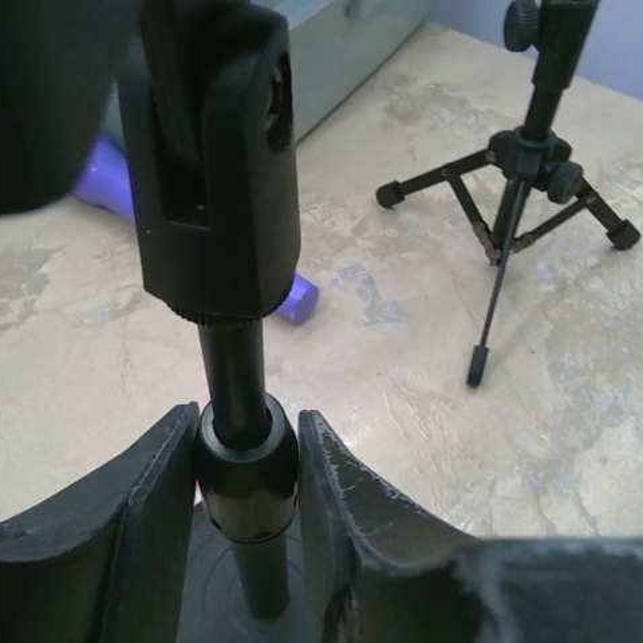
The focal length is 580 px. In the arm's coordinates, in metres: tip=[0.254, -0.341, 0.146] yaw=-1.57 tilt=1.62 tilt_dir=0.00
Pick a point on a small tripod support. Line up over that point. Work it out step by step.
Small tripod support: at (527, 153)
Going straight down, the gripper lands at: (274, 604)
Gap right in the picture ≈ 0.134 m
Gap up in the picture ≈ 0.182 m
Picture right, in the arm's axes = (cos(yaw), sin(yaw)) = (cos(-1.57), sin(-1.57)) = (0.001, -1.000)
Picture up, in the arm's axes = (-sin(yaw), cos(yaw)) = (1.000, 0.001)
Move = gap right × picture right + gap up × picture up = 0.134 × (0.001, -1.000) + 0.182 × (1.000, 0.001) = (0.182, -0.134) m
New position = tip + move = (0.254, -0.341) + (0.182, -0.134) = (0.436, -0.475) m
Distance to move = √(0.182² + (-0.134)²) = 0.226 m
Already lined up (within 0.02 m)? 0.226 ≥ 0.02, so no
